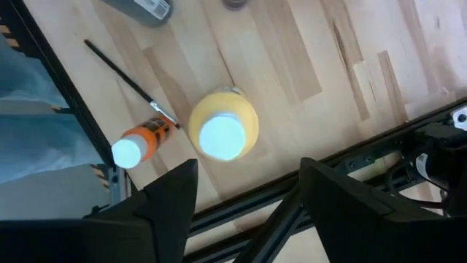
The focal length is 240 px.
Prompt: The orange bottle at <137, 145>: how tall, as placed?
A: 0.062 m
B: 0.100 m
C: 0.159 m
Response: B

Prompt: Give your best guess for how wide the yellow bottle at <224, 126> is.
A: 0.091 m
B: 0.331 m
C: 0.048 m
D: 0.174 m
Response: C

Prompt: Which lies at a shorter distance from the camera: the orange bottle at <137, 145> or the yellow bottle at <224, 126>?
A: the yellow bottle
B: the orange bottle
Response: A

